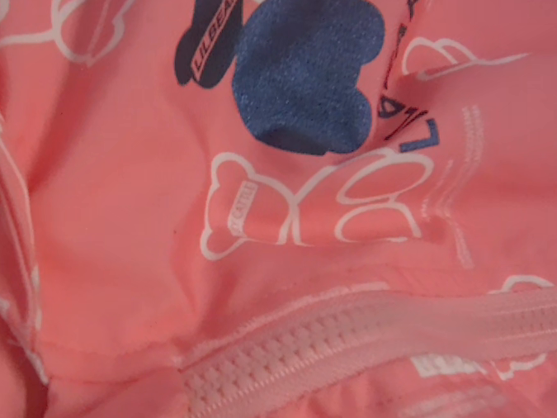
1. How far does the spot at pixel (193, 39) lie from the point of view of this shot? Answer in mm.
138
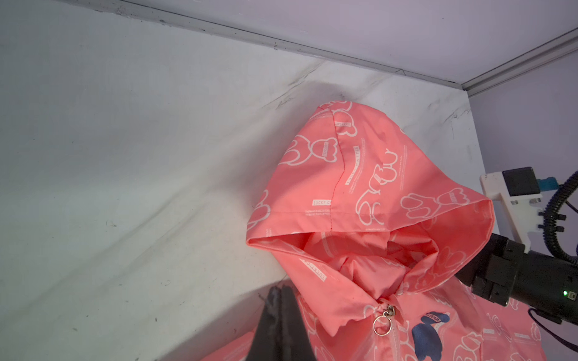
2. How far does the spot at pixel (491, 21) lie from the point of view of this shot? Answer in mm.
322
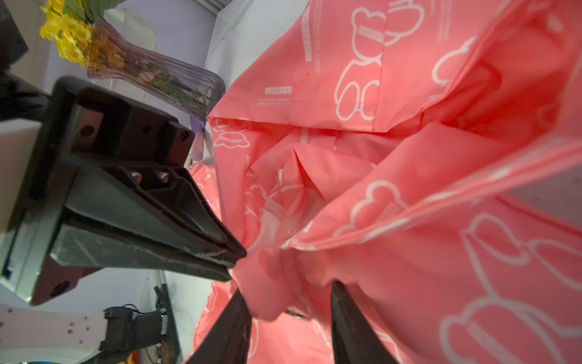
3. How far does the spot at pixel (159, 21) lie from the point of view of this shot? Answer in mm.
546
